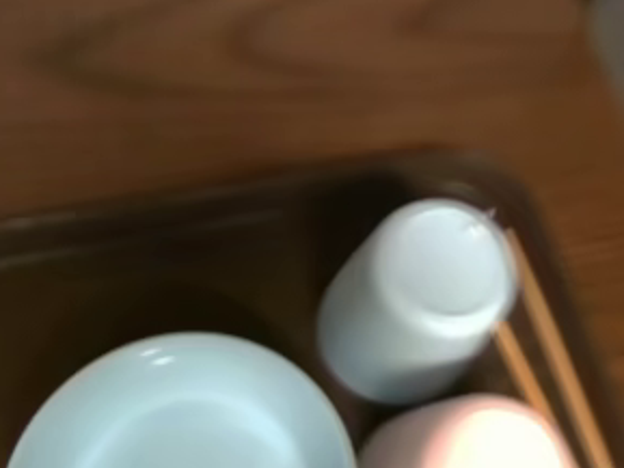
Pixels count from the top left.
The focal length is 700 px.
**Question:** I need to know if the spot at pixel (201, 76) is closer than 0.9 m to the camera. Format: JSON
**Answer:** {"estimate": true}

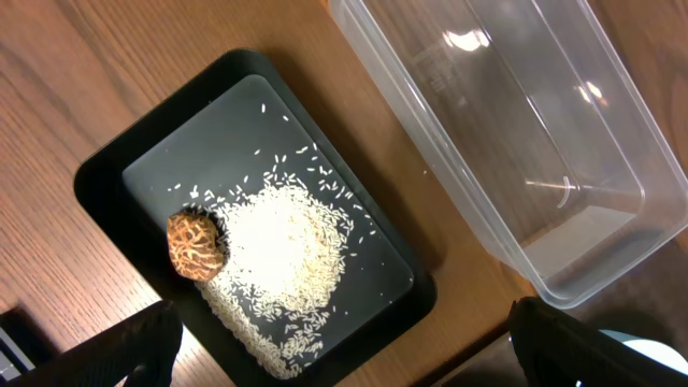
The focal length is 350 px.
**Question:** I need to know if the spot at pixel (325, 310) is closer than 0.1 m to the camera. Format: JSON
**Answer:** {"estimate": false}

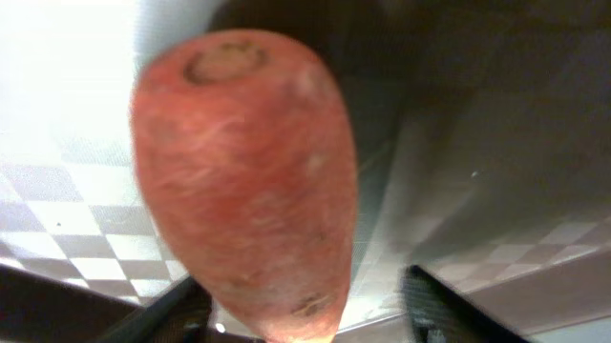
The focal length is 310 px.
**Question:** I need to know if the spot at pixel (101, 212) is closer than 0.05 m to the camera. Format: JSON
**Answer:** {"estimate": false}

